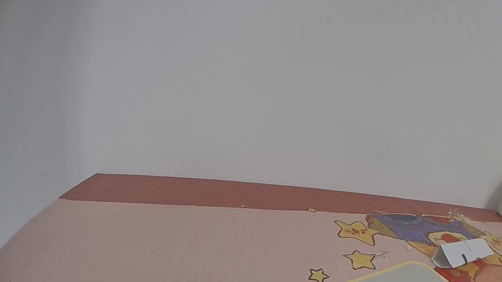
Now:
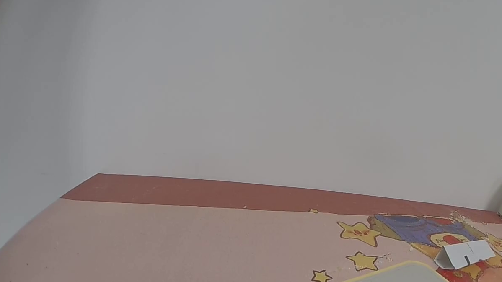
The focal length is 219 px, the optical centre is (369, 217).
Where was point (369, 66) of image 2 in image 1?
[367, 64]
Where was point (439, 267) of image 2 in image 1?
[436, 266]
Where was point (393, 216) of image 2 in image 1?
[391, 214]
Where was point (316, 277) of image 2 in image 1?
[313, 275]
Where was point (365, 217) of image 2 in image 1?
[363, 216]
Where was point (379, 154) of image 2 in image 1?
[377, 153]
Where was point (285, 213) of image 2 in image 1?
[283, 212]
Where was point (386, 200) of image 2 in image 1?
[384, 199]
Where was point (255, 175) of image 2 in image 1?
[253, 174]
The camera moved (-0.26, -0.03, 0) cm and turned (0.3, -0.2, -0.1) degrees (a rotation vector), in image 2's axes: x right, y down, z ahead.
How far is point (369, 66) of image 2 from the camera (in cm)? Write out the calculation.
Same point in image 1: (367, 64)
Lens distortion: too large to triangulate
Depth ≈ 35.8 cm
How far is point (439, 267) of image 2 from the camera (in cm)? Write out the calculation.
Same point in image 1: (436, 266)
Lens distortion: small
Without the rotation = (436, 266) rotated by (-0.3, 0.2, 0.1) degrees = (437, 267)
Shift in x = 437 - 439 = -2 px, too small to triangulate
Depth ≈ 27.2 cm
